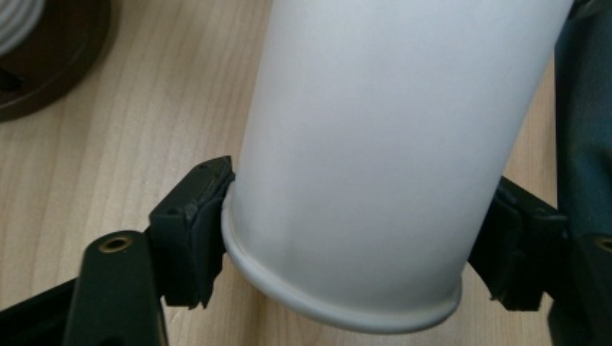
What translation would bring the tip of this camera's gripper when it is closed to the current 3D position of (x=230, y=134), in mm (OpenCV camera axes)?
(-45, -20, 35)

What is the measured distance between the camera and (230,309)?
5.22 inches

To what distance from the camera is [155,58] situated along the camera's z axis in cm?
14.8

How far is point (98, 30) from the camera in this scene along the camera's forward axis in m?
0.138

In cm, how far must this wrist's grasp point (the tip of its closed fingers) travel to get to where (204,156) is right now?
6.5

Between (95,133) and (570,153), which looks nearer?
(95,133)

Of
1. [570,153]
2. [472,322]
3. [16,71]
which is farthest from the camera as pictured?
[570,153]

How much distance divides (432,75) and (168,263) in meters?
0.065

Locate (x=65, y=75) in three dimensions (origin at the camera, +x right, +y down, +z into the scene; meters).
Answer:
(-0.102, -0.041, 0.132)

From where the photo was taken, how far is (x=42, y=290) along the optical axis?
0.123 m

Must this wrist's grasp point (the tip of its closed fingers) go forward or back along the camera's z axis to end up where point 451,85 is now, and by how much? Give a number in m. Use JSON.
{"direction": "back", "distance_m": 0.064}

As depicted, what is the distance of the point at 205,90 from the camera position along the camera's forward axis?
0.487ft

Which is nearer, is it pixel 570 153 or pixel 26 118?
pixel 26 118

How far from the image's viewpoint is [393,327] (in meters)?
0.064

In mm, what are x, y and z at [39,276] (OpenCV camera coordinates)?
(-107, 41, 124)

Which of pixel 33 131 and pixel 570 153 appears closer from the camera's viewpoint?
pixel 33 131

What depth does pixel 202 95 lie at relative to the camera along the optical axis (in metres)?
0.148

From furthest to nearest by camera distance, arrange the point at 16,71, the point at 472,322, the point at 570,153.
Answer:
the point at 570,153 > the point at 472,322 > the point at 16,71

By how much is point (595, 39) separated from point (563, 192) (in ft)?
0.314

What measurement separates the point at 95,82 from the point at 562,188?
9.63 inches

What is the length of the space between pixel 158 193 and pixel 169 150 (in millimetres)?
20

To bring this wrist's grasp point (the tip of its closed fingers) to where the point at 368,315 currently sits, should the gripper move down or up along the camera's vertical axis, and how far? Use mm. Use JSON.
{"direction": "down", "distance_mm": 27}

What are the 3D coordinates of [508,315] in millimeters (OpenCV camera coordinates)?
(99, 69, 151)

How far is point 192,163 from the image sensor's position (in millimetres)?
141

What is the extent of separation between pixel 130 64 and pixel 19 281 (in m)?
0.102

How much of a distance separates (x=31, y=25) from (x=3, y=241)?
88 mm

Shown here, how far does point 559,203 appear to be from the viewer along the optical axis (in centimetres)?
17.5
